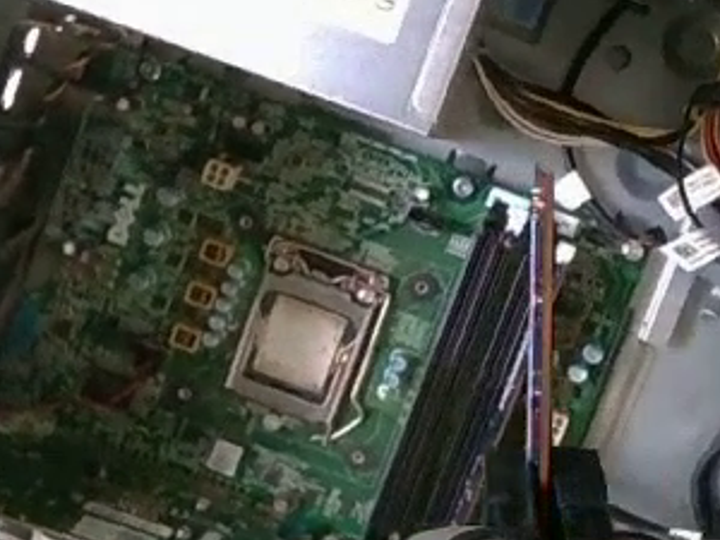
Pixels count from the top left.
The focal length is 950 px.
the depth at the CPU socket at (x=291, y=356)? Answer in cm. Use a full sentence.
The CPU socket at (x=291, y=356) lies at roughly 38.7 cm from the camera.
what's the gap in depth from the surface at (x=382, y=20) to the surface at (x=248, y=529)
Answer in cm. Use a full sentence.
From the viewpoint, the surface at (x=248, y=529) is farther than the surface at (x=382, y=20) by approximately 14.5 cm.
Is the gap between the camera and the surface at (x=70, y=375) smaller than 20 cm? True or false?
false
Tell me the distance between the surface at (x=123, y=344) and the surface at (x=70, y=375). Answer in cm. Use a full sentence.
Measured point to point, the surface at (x=123, y=344) and the surface at (x=70, y=375) are 2.6 cm apart.
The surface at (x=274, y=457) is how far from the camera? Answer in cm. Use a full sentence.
Looking through the camera, the surface at (x=274, y=457) is about 40.0 cm away.
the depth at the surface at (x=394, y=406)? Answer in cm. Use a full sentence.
Relative to the camera, the surface at (x=394, y=406) sits at a depth of 39.1 cm.
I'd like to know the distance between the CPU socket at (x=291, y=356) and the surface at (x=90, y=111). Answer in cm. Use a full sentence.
A string stretched from the CPU socket at (x=291, y=356) to the surface at (x=90, y=111) would measure 12.5 cm.
